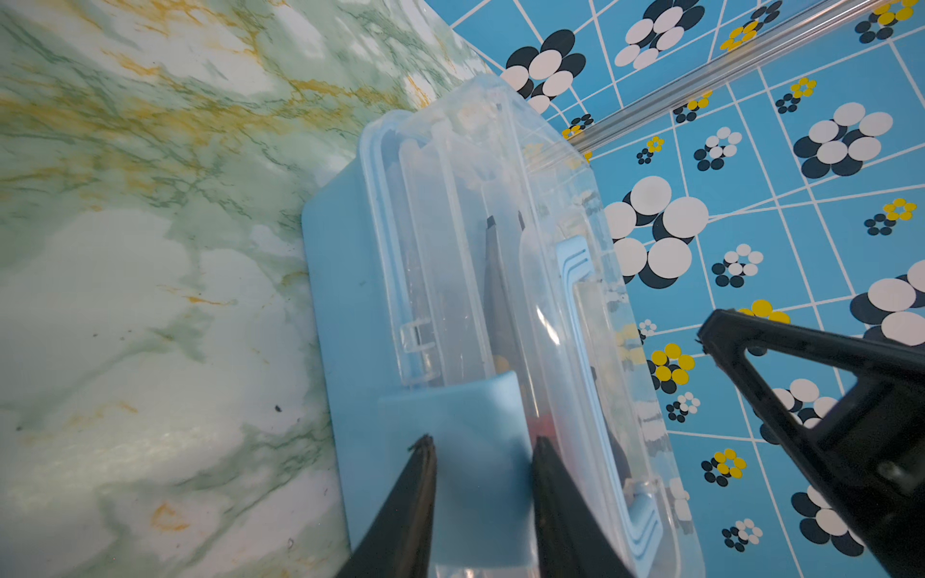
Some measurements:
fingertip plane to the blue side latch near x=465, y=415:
0.6cm
